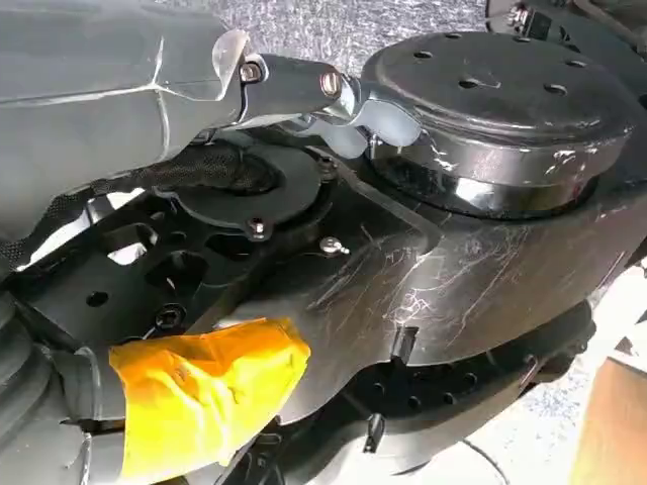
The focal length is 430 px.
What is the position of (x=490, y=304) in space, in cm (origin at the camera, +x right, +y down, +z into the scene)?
(6.7, 2.5, 17.7)

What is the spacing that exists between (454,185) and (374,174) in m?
0.032

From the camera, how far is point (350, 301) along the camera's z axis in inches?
5.79

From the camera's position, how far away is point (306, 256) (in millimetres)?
144

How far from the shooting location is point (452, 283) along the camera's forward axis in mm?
163

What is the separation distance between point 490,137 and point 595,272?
0.356ft

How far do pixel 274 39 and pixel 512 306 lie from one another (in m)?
0.555

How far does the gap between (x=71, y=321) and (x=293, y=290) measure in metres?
0.062

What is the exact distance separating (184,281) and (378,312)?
7.8 centimetres

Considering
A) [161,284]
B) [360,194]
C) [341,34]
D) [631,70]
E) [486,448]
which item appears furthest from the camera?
[486,448]

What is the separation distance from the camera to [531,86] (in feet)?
0.491

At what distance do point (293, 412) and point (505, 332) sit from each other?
0.102 m

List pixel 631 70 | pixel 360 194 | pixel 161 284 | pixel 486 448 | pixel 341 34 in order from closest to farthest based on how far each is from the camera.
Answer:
1. pixel 161 284
2. pixel 360 194
3. pixel 631 70
4. pixel 341 34
5. pixel 486 448

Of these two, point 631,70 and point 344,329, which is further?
point 631,70

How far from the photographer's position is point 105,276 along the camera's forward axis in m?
0.121

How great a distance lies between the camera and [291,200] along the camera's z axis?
14.6cm

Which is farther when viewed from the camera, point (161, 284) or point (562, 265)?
point (562, 265)

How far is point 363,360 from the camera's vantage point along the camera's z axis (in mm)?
185

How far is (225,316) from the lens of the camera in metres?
0.125

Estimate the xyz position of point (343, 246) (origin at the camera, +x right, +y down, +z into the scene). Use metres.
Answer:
(0.007, 0.001, 0.149)

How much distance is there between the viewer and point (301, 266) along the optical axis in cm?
14.1

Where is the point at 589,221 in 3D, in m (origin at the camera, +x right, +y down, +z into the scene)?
(0.100, -0.008, 0.166)

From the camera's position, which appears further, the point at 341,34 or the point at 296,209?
the point at 341,34
